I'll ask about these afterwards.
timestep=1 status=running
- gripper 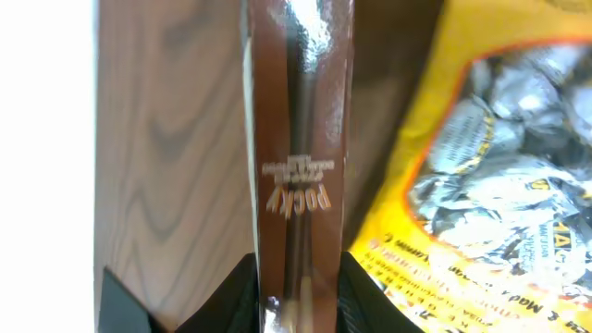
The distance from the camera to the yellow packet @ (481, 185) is one hundred one millimetres.
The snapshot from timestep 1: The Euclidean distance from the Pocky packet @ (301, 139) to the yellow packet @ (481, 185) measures seventy-three millimetres.
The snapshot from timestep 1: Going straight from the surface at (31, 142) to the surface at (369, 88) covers two hundred seventy-five millimetres.
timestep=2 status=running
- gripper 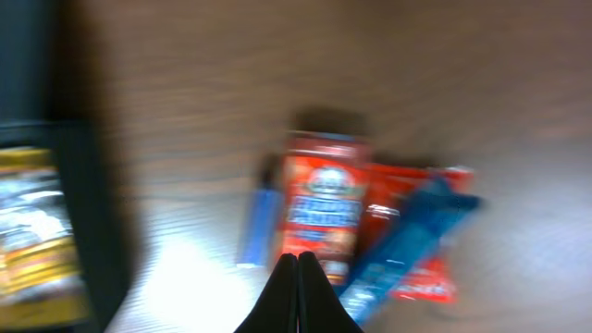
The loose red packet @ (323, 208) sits two hundred seventy-nine millimetres from the camera.
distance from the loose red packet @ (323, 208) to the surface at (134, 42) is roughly two hundred twenty-eight millimetres
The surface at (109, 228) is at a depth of two hundred eighty-five millimetres.
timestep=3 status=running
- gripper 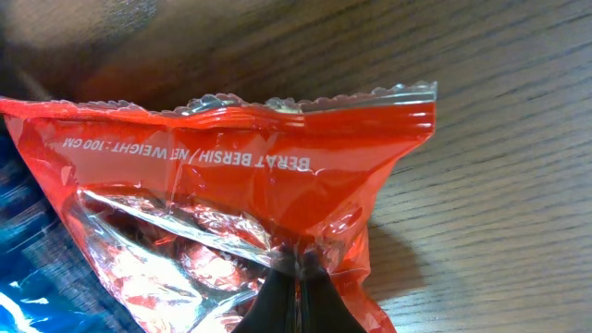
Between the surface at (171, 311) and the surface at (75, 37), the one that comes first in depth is the surface at (75, 37).
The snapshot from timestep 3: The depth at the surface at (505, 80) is seventy-two millimetres.
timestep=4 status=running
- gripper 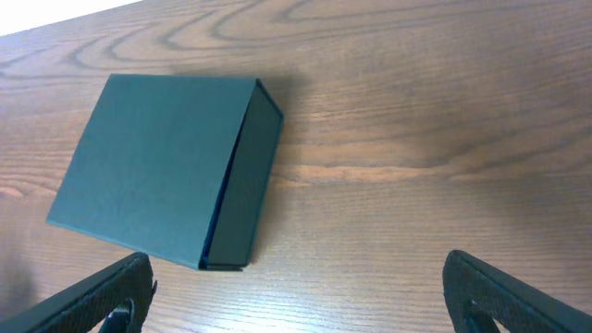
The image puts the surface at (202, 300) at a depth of three hundred twenty-four millimetres.
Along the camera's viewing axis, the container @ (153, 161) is two hundred eighty-eight millimetres out.
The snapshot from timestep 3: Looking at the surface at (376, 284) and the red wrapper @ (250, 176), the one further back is the surface at (376, 284).
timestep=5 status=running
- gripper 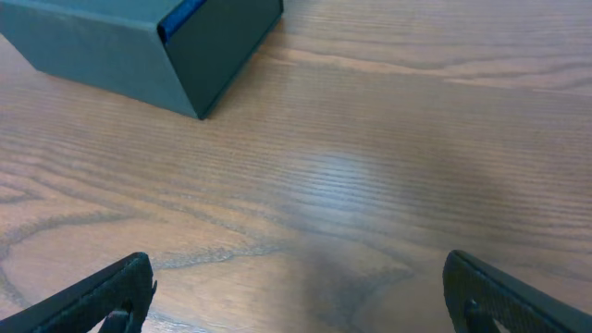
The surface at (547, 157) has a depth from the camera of two hundred twenty-nine millimetres.
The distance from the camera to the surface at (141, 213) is two hundred eighteen millimetres.
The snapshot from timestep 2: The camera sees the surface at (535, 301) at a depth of three hundred ninety-five millimetres.
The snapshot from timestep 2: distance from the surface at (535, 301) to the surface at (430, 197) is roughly two hundred sixty-three millimetres
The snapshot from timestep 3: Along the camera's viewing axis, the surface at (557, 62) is sixty-eight millimetres out.
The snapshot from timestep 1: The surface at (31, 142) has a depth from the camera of two hundred forty-six millimetres.
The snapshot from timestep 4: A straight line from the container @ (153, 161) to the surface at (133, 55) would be two hundred eighty-eight millimetres long.
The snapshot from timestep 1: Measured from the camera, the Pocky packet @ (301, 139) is sixty-five millimetres away.
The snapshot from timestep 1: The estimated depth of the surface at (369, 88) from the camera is one hundred thirty-two millimetres.
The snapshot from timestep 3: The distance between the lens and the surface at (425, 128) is seventy-three millimetres.
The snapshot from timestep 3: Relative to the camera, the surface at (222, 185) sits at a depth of seventy-nine millimetres.
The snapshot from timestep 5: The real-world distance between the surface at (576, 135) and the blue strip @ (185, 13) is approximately three hundred fourteen millimetres.
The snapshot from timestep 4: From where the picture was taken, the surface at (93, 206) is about two hundred ninety-three millimetres away.
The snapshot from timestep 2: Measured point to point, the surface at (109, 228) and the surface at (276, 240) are one hundred sixty-three millimetres apart.
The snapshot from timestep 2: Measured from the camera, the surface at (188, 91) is two hundred eighty-two millimetres away.
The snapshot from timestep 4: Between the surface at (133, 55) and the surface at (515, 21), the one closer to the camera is the surface at (515, 21).
